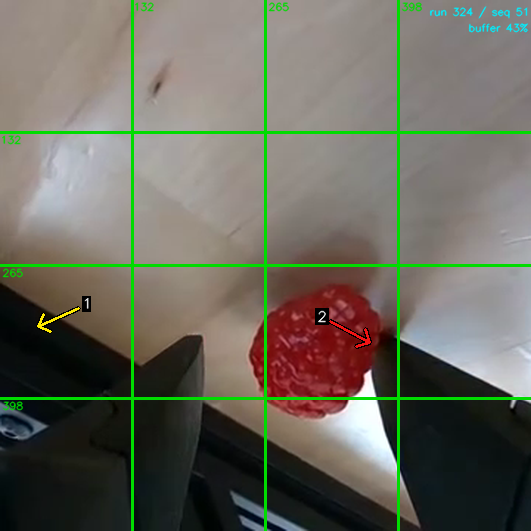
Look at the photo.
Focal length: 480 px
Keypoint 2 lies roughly 2.3 cm from the fingertips.
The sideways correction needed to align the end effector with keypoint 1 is 5.8 cm left.
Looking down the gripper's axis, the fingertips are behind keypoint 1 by 0.8 cm.
